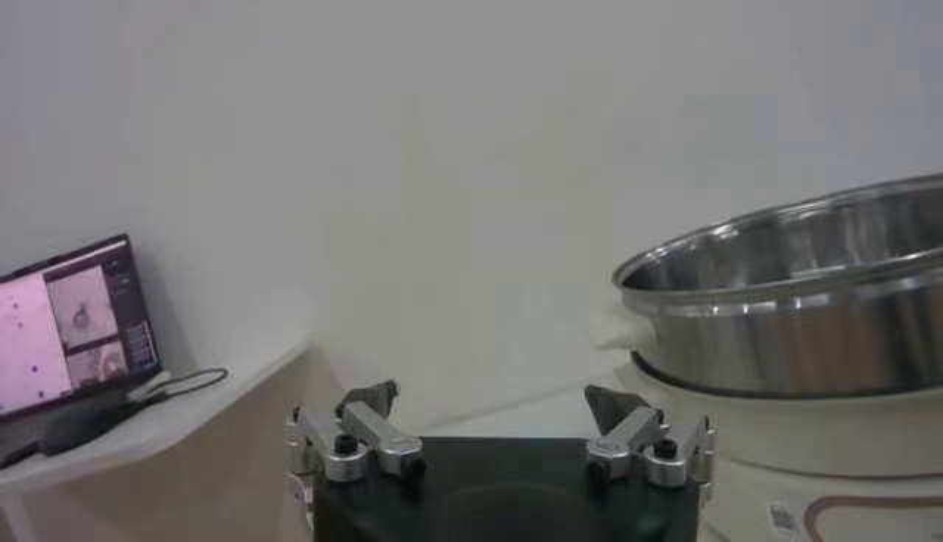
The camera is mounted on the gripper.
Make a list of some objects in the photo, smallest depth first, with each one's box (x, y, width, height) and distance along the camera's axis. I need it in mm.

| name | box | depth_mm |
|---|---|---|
| stainless steel steamer pot | [613, 174, 330, 225] | 268 |
| white electric cooker | [597, 174, 346, 368] | 279 |
| laptop | [0, 234, 161, 234] | 821 |

